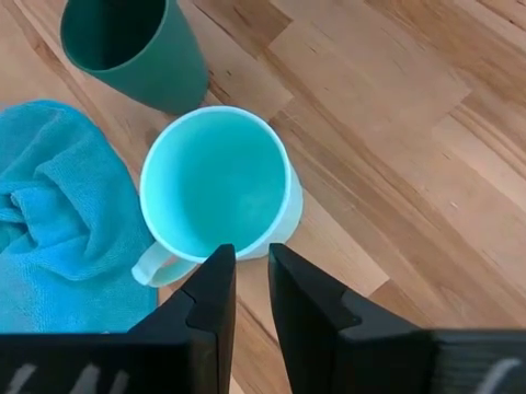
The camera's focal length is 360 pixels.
jaw alignment to the teal cup seen at [128, 38]: Left 3.2 inches; up 3.0 inches
side offset the light turquoise mug: Left 0.4 inches
